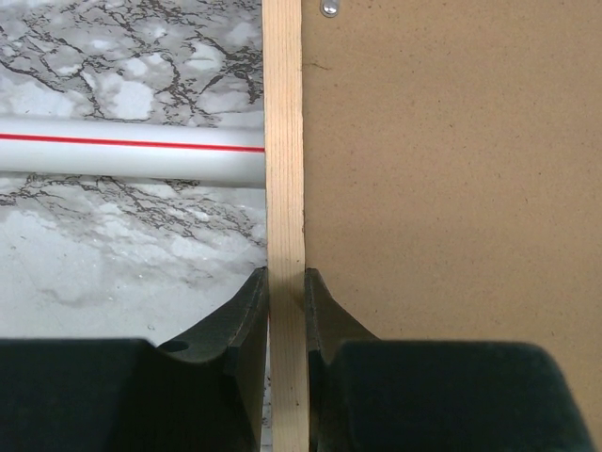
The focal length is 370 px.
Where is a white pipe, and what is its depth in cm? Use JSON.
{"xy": [63, 146], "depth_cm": 16.3}
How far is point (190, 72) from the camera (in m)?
0.195
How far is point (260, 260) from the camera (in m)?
0.193
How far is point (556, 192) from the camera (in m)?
0.169
